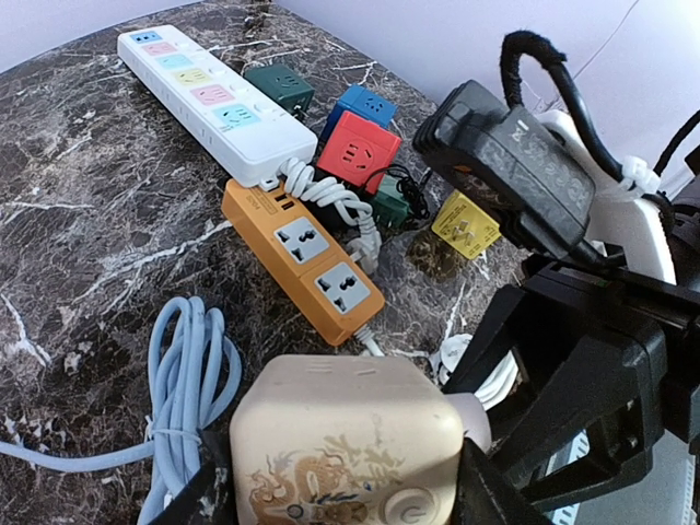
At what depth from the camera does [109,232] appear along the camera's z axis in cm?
26.2

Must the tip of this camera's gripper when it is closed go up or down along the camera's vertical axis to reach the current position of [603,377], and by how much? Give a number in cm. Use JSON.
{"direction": "up", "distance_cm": 2.3}

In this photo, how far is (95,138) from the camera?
298mm

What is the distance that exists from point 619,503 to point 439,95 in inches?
27.90

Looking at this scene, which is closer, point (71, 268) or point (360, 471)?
point (360, 471)

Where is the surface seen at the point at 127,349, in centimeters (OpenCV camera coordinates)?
(-14.7, 5.9, 22.6)

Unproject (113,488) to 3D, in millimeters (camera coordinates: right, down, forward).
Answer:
(-143, 141, 176)

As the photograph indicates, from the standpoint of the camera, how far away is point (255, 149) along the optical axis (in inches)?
11.10

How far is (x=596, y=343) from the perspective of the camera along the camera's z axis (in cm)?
9.1

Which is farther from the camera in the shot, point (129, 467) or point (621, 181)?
point (129, 467)

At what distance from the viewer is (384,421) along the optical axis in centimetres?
7.8

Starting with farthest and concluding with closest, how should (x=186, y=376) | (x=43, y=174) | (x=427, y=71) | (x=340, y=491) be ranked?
(x=427, y=71), (x=43, y=174), (x=186, y=376), (x=340, y=491)

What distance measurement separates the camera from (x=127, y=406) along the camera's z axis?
0.207 meters

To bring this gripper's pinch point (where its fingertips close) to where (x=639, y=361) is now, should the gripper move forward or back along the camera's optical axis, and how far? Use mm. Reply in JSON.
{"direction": "back", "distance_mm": 18}

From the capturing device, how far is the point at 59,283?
0.225 m

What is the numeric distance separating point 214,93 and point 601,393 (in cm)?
35.7

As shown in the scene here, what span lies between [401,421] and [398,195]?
0.314m

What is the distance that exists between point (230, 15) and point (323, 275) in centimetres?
50.0

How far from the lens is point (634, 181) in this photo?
9.0 cm

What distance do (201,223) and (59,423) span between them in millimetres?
193

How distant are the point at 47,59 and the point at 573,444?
769mm

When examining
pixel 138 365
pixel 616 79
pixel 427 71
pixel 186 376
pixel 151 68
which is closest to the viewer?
pixel 186 376

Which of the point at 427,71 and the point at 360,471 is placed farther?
the point at 427,71

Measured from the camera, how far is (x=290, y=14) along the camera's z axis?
22.79 inches

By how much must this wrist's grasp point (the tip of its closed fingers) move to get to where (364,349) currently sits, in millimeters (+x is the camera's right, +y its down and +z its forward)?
(17, 15, 205)

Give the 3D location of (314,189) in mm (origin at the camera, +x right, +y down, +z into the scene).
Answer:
(-20, -58, 289)

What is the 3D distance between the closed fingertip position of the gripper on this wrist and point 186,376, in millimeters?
115
